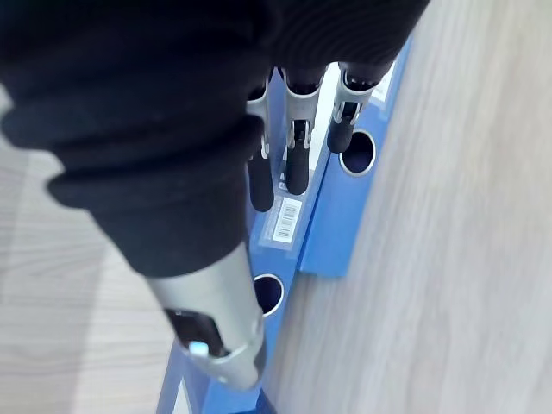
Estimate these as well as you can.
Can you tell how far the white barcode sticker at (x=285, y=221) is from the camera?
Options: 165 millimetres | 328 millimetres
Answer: 165 millimetres
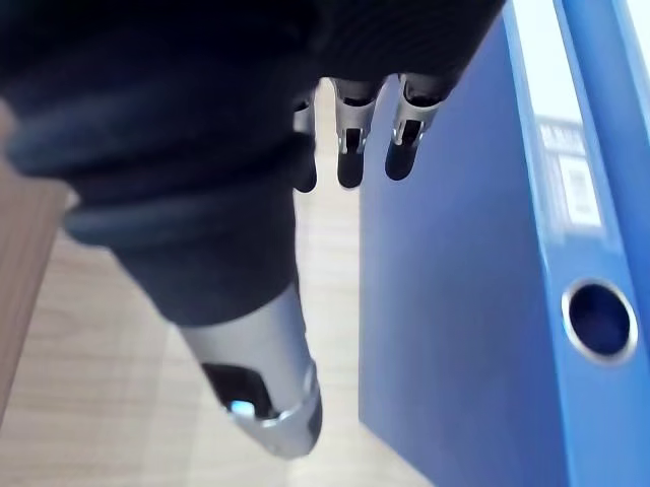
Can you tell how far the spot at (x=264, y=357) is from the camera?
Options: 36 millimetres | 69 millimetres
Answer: 69 millimetres
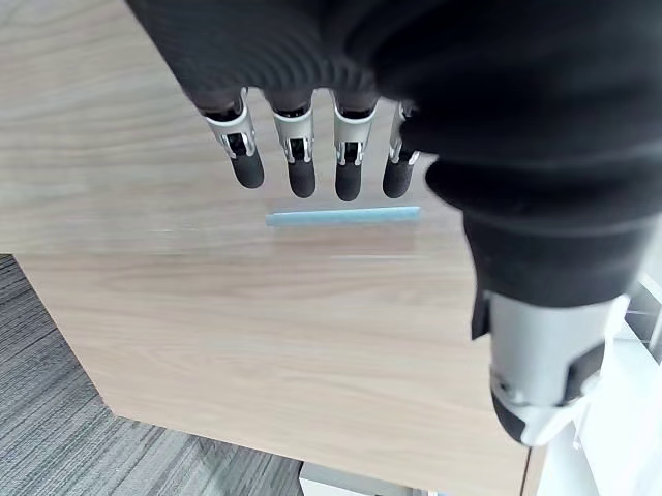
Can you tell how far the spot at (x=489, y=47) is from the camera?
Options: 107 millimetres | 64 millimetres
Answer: 64 millimetres
